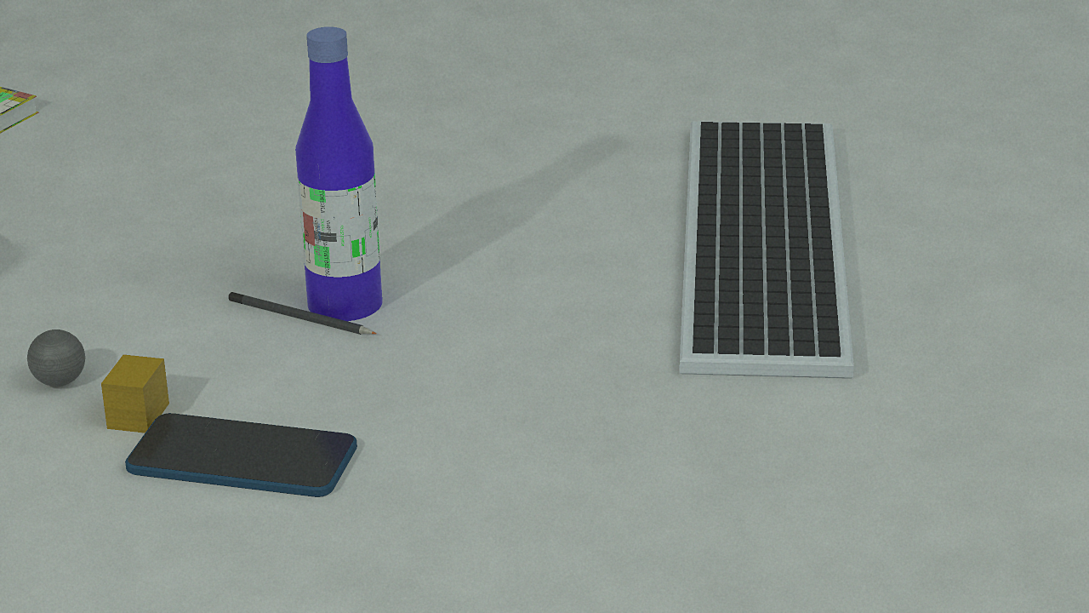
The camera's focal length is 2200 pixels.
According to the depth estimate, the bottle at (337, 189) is 1.68 m from the camera.
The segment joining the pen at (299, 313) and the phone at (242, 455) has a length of 0.21 m.
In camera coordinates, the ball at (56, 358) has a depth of 1.63 m.
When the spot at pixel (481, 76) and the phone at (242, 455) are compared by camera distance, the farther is the spot at pixel (481, 76).
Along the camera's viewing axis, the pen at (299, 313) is 1.74 m out.
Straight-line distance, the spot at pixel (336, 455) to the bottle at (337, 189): 0.23 m.
